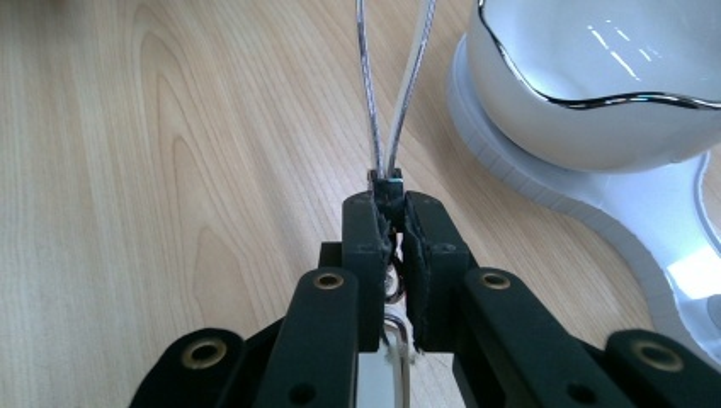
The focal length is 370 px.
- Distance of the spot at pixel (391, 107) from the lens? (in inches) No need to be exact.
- about 9 inches
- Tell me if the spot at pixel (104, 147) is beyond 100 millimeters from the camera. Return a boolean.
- true
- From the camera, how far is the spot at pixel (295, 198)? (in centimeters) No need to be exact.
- about 20 centimeters
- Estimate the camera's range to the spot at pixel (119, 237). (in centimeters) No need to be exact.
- about 18 centimeters
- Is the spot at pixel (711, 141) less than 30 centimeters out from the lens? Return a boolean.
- true
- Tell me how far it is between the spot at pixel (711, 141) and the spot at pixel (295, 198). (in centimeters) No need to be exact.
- about 18 centimeters
